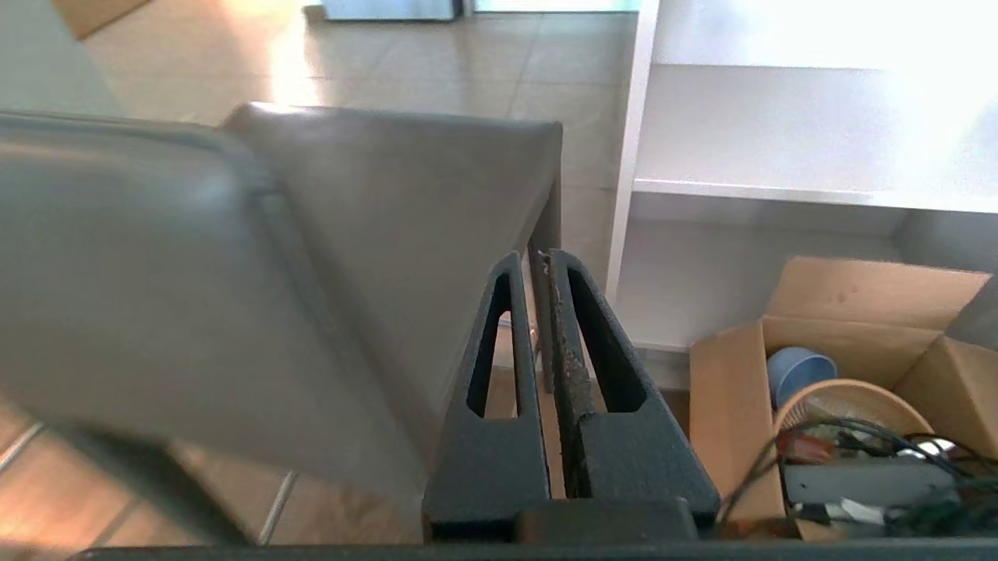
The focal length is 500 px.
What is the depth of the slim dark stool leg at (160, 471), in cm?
46.9
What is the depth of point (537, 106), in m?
1.678
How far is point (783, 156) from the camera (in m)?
0.641
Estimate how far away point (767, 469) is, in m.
0.611
